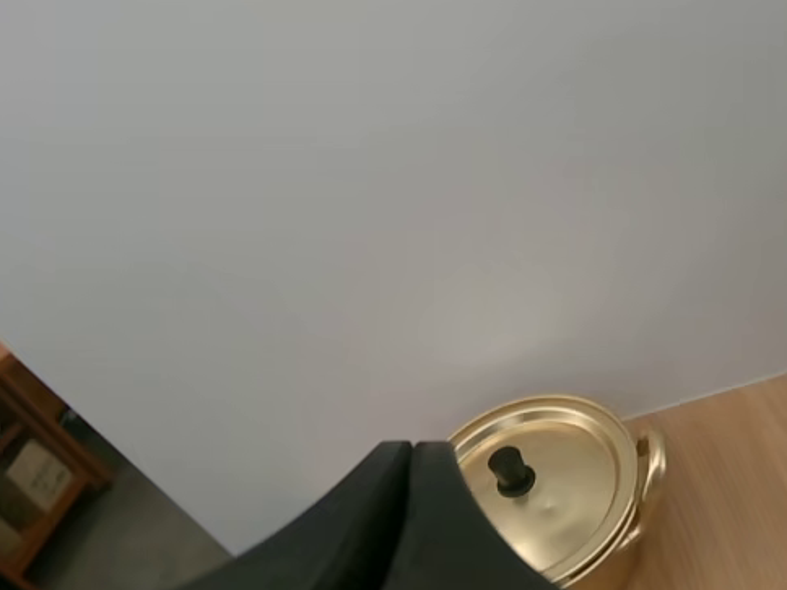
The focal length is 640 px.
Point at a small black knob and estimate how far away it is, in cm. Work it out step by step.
Location: (514, 470)
Edge pixels: (499, 448), (522, 495)
Size in pixels = √((522 - 499)² + (495 - 448)²) = 52 px
Physical size ≈ 3.4 cm
Distance = focal length · physical size / size in pixels = 640 · 3.4 / 52 = 41.8 cm
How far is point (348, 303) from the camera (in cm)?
48.4
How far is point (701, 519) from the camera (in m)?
0.440
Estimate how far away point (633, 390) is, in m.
0.532
